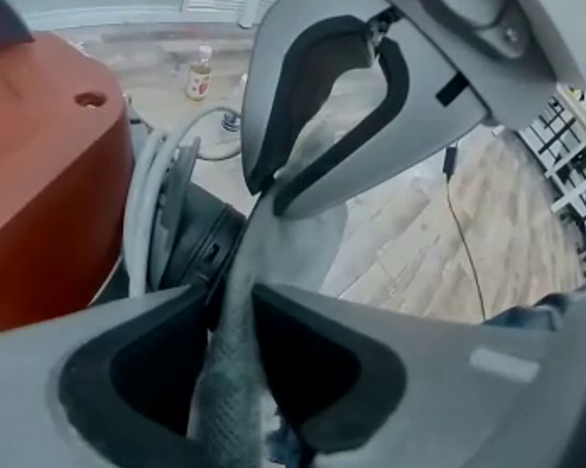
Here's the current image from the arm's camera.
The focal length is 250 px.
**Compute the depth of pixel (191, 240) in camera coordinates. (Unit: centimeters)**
The camera is 10.7 cm from pixel (191, 240).

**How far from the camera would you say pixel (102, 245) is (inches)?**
That's 3.3 in.

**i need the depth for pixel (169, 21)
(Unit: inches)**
The camera is 31.4 in from pixel (169, 21).

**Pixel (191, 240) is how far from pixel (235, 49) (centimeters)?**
Best guess: 114.2 cm.

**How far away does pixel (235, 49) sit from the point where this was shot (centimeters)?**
Somewhere near 90.0 cm.

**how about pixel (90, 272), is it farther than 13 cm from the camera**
no

